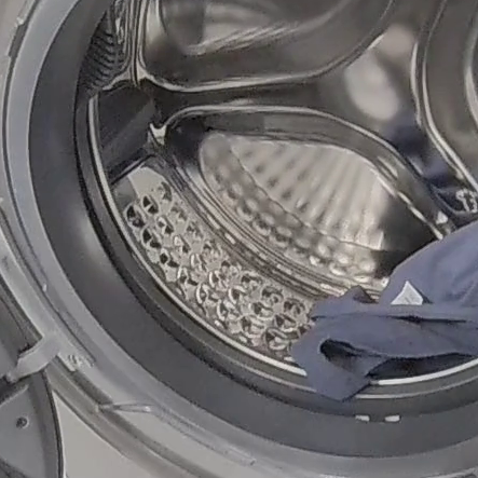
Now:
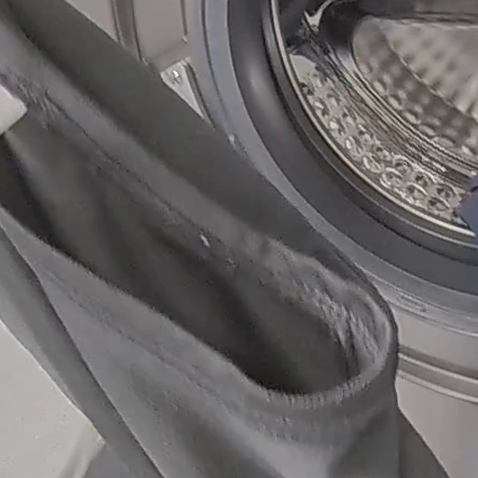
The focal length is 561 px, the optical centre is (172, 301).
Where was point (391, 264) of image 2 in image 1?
[212, 416]
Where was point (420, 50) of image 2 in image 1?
[268, 162]
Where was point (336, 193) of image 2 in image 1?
[162, 334]
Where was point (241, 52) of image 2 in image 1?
[50, 193]
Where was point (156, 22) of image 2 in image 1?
out of view
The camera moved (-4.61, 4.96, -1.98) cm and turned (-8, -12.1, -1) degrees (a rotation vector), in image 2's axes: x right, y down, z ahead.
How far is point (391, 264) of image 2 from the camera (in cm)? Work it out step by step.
Same point in image 1: (212, 416)
Lens distortion: too large to triangulate
Depth ≈ 37.0 cm
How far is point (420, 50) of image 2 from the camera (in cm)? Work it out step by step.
Same point in image 1: (268, 162)
Lens distortion: too large to triangulate
Depth ≈ 53.2 cm
